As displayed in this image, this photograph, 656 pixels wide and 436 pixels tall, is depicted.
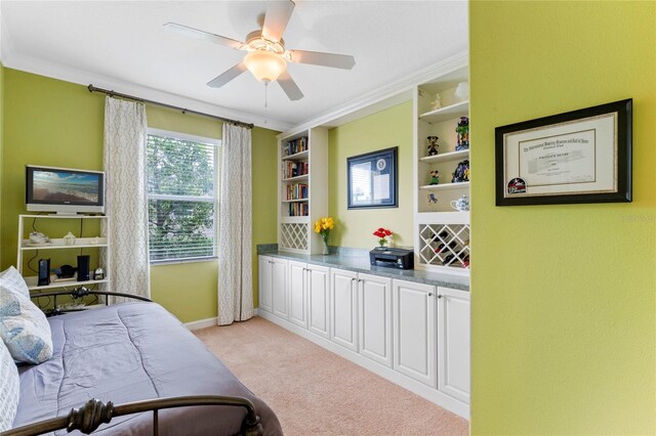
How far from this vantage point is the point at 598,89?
0.84m

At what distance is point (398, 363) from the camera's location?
2512mm

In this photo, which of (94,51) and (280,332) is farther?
(280,332)

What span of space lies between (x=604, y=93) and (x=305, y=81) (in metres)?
2.63

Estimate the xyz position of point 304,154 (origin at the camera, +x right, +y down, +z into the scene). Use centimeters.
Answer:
(-31, -87, 416)

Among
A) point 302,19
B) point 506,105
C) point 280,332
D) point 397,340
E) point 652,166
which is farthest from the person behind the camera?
point 280,332

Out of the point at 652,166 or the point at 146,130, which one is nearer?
the point at 652,166

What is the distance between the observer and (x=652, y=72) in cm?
75

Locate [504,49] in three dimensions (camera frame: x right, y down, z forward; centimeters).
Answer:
(59, -56, 102)

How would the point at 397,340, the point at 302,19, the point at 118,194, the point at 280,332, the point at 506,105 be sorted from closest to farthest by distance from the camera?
1. the point at 506,105
2. the point at 302,19
3. the point at 397,340
4. the point at 118,194
5. the point at 280,332

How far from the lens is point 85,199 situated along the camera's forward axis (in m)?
2.81

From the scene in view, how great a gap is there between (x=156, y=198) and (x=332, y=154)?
7.32 feet

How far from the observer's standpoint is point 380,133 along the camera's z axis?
11.5 feet

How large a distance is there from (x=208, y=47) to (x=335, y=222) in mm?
2400

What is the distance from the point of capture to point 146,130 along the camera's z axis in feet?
10.9

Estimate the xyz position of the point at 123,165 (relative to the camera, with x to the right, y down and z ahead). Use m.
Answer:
(-2.12, -0.55, 3.16)

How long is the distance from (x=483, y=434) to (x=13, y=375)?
6.04ft

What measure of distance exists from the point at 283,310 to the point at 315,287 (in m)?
0.76

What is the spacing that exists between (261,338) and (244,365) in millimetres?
653

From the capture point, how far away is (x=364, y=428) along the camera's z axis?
1980mm

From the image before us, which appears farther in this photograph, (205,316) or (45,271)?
(205,316)

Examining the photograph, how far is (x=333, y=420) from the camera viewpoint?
2.07 meters

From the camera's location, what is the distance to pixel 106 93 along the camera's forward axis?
308 centimetres
